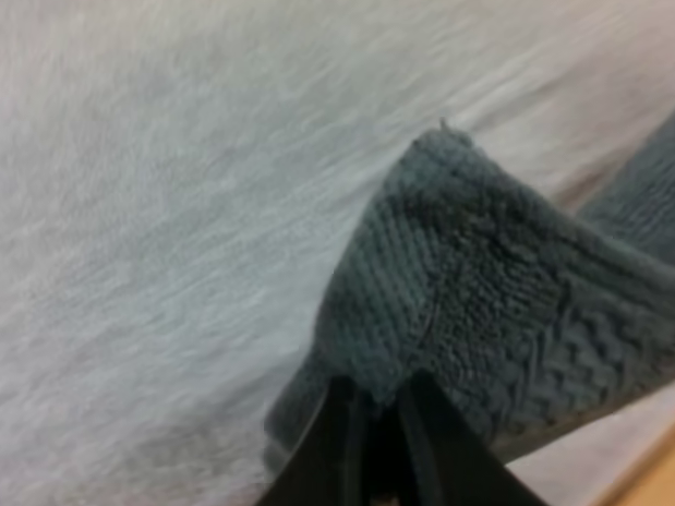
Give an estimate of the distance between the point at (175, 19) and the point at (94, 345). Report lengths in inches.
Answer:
About 8.7 in.
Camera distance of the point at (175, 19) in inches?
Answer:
About 17.1 in.
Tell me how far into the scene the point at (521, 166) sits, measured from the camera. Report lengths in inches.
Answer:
About 16.9 in.
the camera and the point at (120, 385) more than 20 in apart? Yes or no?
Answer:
No.
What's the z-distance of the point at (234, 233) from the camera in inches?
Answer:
About 14.8 in.
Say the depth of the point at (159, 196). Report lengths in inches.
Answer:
About 15.0 in.
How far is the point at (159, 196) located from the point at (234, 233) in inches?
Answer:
About 1.9 in.
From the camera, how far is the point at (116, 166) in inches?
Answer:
About 15.1 in.
